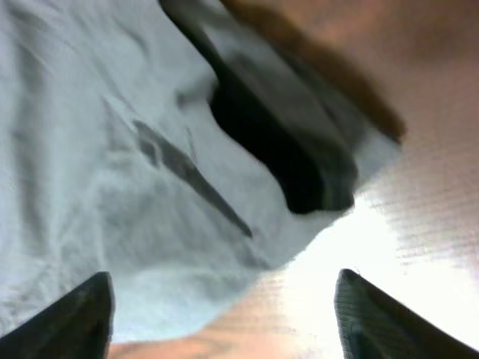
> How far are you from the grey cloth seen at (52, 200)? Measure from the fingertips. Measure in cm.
21.4
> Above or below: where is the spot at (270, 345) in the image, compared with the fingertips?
below
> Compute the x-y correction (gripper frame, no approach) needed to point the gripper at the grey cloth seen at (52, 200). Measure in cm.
13.7 to the left; 5.4 down
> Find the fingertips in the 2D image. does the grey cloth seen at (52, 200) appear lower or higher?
higher
